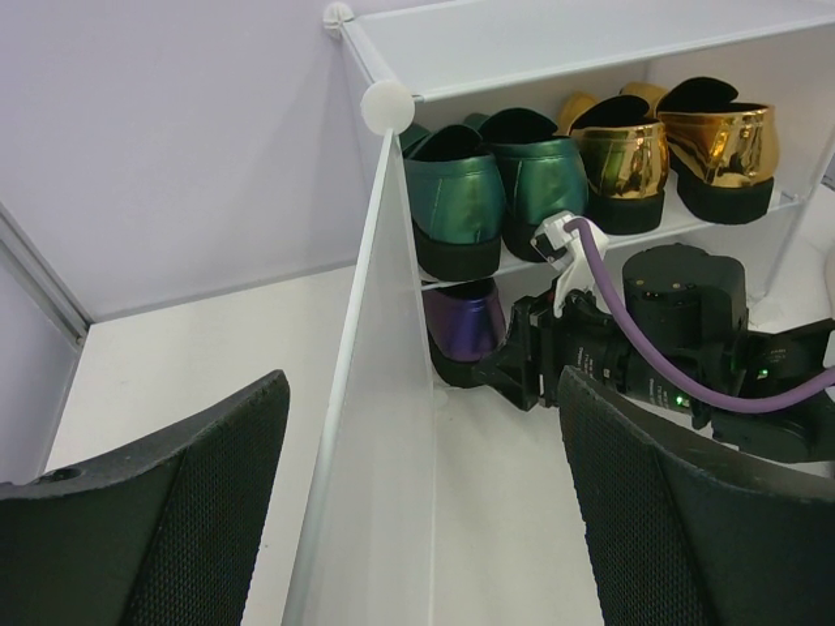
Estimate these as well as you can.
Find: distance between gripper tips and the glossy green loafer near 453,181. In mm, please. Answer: ~297 millimeters
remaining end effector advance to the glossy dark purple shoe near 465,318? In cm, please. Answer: ~24 centimeters
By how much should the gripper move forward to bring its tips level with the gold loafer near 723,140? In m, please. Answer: ~0.33 meters
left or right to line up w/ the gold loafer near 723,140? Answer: Right
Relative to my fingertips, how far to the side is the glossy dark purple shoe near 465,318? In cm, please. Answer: Right by 4 centimeters
